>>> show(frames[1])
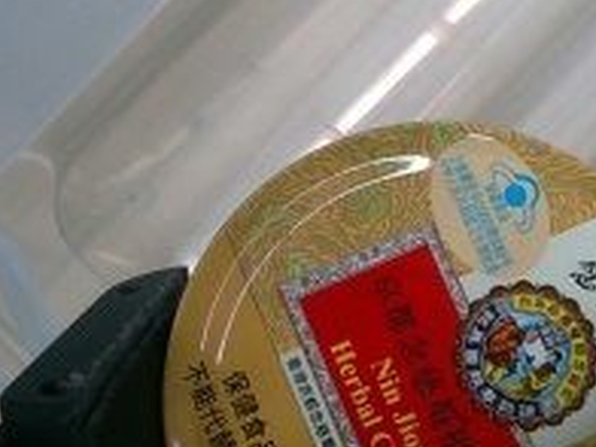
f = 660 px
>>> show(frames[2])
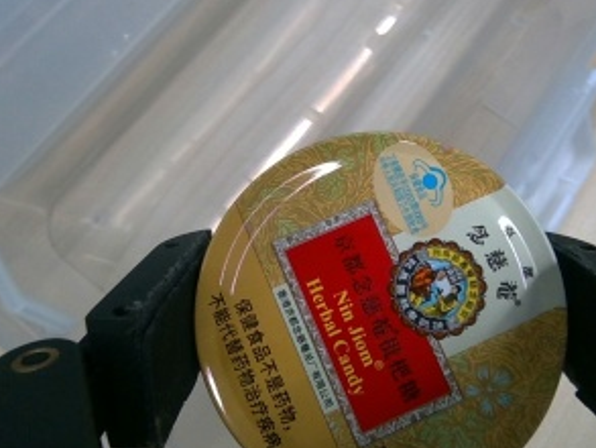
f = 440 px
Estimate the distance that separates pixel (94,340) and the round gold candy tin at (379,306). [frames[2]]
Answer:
4.5 cm
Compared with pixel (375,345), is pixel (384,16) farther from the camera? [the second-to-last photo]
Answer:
yes
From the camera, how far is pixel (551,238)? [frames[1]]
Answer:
7.8 cm
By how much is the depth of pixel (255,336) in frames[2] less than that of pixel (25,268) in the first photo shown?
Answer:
14.8 cm
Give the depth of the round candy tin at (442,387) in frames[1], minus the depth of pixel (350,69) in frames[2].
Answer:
-19.0 cm
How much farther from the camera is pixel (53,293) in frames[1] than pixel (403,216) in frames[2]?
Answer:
14.5 cm
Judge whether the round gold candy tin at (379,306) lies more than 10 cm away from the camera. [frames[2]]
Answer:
no
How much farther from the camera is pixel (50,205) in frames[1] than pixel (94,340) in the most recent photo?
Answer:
16.3 cm
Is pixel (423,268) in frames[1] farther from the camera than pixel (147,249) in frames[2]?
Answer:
no
